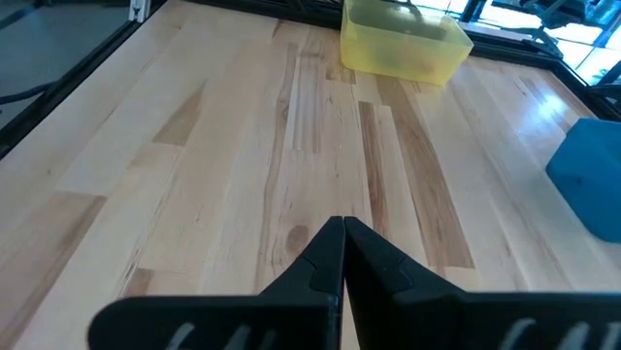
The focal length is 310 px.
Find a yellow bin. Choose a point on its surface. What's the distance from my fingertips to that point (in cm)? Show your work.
Where the fingertips would meet: at (346, 229), depth ≈ 10.9 cm
Yellow bin: at (408, 45), depth ≈ 43.4 cm
Ahead = object depth - fingertip depth = 43.4 - 10.9 = 32.5 cm
Right of the fingertips ≈ 11.8 cm
Down from the fingertips ≈ -19.9 cm
Straight-line distance = √(ahead² + right² + down²) = √(32.5² + 11.8² + (-19.9)²) = 39.9 cm
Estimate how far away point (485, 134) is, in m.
0.411
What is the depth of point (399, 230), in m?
0.278
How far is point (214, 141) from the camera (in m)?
0.313
